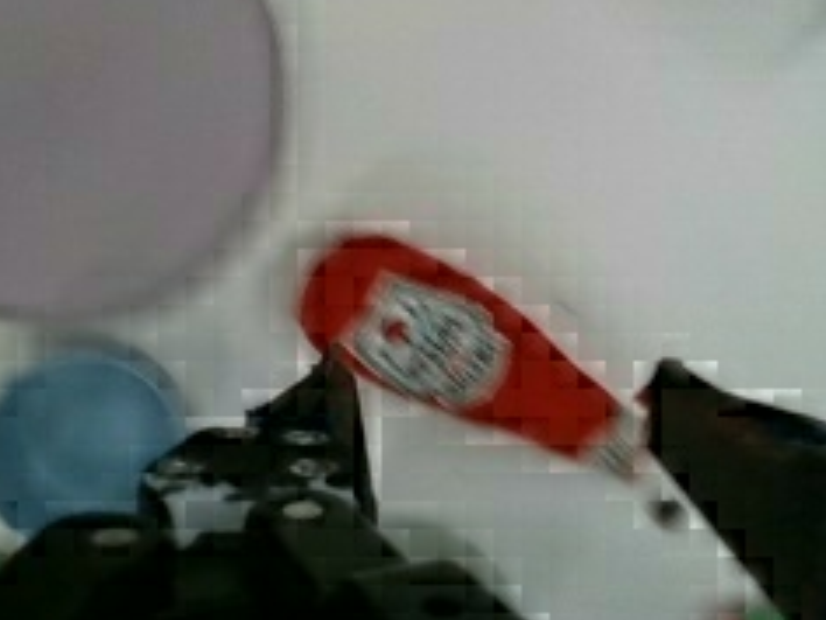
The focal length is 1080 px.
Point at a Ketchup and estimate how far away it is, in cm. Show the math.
Position in the image: (460, 362)
Edge pixels: (308, 271), (630, 432)
Size in pixels = √((630 − 308)² + (432 − 271)²) = 360 px
Physical size ≈ 18.8 cm
Distance from the camera = focal length × physical size / size in pixels = 1080 × 18.8 / 360 = 56.4 cm
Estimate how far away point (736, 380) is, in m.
0.595
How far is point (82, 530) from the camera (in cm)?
10.4
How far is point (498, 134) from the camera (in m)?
0.587
